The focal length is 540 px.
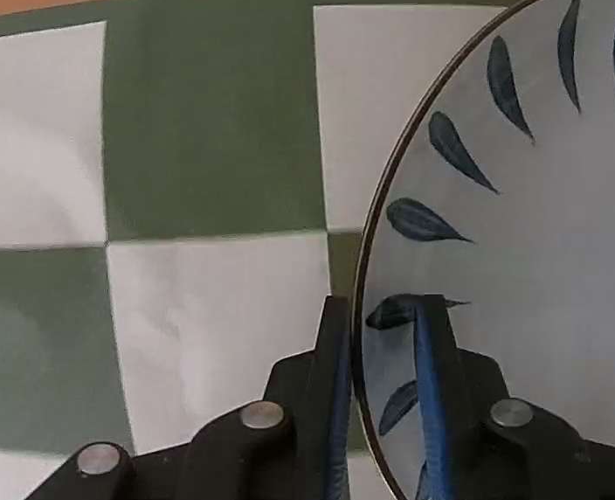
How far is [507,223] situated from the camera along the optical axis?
0.453 feet

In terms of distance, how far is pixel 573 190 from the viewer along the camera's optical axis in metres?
0.140

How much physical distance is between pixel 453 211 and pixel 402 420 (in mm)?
54

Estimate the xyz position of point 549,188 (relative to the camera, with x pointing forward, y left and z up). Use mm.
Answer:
(138, -66, 16)

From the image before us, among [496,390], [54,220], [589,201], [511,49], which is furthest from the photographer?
[54,220]

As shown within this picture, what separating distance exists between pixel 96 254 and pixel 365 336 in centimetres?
10.9

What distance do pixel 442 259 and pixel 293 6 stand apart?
0.113 meters

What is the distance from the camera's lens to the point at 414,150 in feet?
0.401

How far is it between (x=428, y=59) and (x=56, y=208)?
0.149 meters

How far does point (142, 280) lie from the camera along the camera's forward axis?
187mm

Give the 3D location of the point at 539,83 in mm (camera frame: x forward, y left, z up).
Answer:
(127, -60, 43)

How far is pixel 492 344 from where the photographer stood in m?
0.144

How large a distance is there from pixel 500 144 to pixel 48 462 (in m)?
0.199

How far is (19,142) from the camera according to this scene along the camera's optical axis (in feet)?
0.603

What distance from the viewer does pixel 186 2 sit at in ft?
0.607

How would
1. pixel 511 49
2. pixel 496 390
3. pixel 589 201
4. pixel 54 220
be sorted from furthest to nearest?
pixel 54 220, pixel 589 201, pixel 511 49, pixel 496 390

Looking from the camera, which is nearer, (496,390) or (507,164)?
(496,390)

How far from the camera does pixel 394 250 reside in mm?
129

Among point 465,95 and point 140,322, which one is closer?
point 465,95

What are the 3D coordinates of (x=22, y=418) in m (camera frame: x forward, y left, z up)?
(0.186, 0.114, -0.069)

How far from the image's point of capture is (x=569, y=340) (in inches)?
5.81

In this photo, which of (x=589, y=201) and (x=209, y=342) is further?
(x=209, y=342)
